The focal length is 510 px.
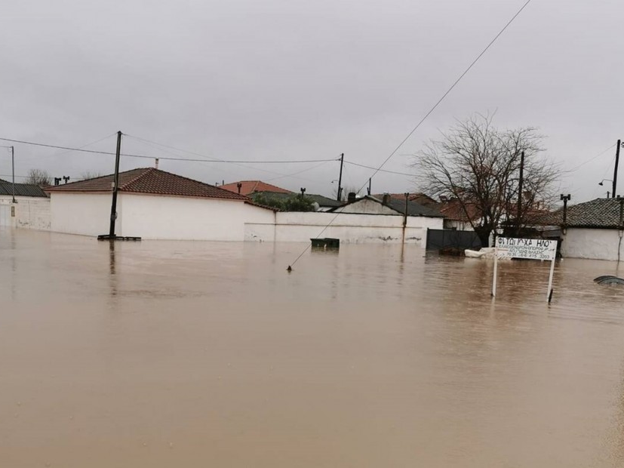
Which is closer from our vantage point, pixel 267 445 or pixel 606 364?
pixel 267 445

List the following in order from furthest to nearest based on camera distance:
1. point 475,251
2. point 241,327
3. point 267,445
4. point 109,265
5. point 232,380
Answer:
point 475,251
point 109,265
point 241,327
point 232,380
point 267,445

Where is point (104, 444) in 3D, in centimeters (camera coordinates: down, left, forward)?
(161, 159, 394)

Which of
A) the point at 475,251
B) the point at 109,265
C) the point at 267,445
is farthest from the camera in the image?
the point at 475,251

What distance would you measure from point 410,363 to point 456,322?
10.9 ft

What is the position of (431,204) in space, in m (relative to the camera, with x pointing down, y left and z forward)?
(-3.31, -13.69, 58.42)

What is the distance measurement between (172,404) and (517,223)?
30.6 metres

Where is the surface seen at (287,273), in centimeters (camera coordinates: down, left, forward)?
(130, 79, 1688)

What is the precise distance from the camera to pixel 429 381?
5860mm

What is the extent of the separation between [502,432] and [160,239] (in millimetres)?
30791

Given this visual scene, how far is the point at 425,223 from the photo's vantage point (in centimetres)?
4464

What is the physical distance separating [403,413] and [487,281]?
13860mm

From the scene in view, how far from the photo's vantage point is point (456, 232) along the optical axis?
3907cm

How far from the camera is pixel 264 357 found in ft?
21.5

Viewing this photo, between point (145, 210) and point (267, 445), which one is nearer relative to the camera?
point (267, 445)

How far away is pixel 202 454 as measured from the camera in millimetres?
3872

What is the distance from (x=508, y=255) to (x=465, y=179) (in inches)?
840

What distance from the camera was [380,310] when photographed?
1048 centimetres

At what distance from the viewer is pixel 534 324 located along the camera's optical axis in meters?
9.76

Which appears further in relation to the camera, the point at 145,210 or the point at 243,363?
the point at 145,210

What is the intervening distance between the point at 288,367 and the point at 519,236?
29.5 m

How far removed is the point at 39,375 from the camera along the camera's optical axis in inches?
215

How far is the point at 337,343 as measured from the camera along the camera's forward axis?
24.6 feet
